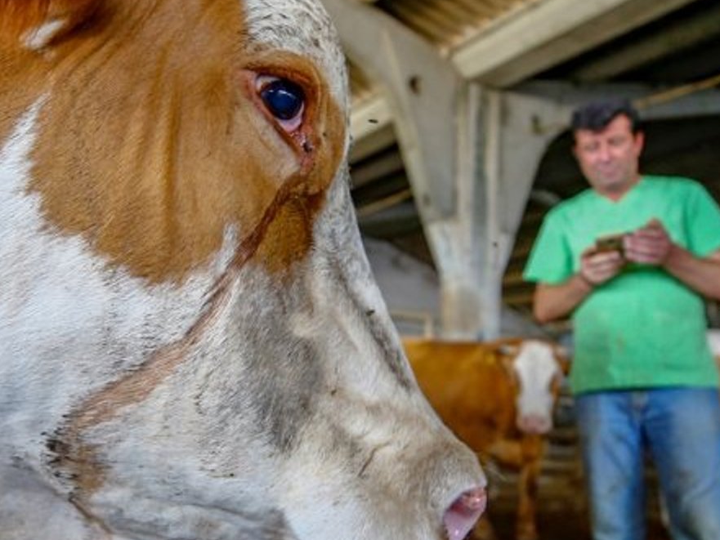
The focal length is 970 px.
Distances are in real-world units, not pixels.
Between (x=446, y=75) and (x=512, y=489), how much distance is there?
4.09 m

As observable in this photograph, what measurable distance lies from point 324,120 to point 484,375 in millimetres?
5755

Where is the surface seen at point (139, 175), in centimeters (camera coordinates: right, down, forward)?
(-18, -8, 79)

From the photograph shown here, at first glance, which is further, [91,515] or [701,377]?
[701,377]

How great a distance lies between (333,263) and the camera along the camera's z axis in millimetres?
929

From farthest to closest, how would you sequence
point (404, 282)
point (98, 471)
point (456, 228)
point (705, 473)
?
point (404, 282)
point (456, 228)
point (705, 473)
point (98, 471)

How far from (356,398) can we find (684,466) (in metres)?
1.57

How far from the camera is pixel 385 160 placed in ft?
30.7

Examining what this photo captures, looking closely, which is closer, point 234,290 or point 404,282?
point 234,290

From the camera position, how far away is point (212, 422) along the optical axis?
31.6 inches

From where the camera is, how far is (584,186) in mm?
11253

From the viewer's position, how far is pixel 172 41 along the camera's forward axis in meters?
0.84

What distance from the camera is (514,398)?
6732 millimetres

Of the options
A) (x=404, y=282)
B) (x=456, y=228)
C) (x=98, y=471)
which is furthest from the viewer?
(x=404, y=282)

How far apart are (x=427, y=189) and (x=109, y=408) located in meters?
5.72

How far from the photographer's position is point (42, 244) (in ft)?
2.53

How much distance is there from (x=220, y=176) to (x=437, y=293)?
58.3 feet

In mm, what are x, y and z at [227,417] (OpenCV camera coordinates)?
(-111, 124, 809)

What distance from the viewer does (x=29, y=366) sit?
30.2 inches

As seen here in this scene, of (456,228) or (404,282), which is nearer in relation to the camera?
(456,228)

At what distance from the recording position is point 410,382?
980 millimetres

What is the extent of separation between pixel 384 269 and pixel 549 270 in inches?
579

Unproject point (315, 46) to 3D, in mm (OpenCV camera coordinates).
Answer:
(-42, -213, 918)
